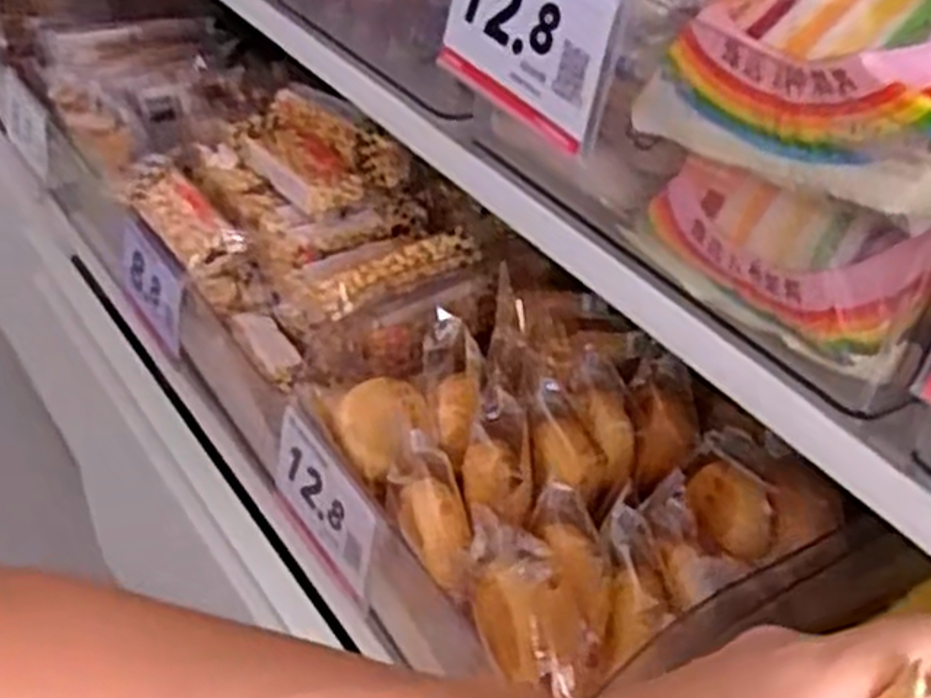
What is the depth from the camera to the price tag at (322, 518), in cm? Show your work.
Edge pixels: (294, 405), (365, 607)
Physical size across the line of sight ≈ 10.8 cm
Size in the image = √((365 − 294)² + (607 − 405)²) = 214 px
Focal length ≈ 1010 px
Depth = focal length × physical size ÷ size in the image = 1010 × 10.8 ÷ 214 = 51.0 cm
